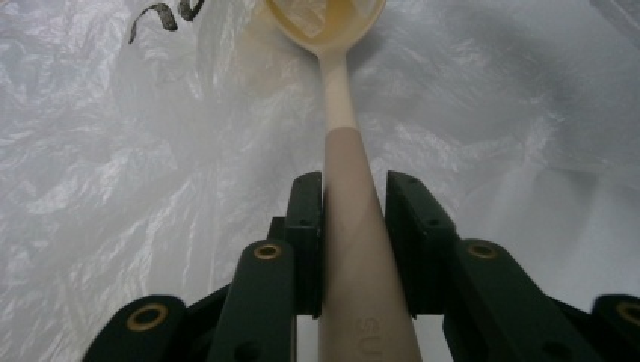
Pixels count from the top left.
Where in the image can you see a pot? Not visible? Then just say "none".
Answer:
none
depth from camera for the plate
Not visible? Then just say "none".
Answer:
none
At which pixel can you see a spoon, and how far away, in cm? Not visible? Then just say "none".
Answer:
[355, 234], 8.0 centimeters
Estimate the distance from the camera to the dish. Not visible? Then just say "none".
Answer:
none
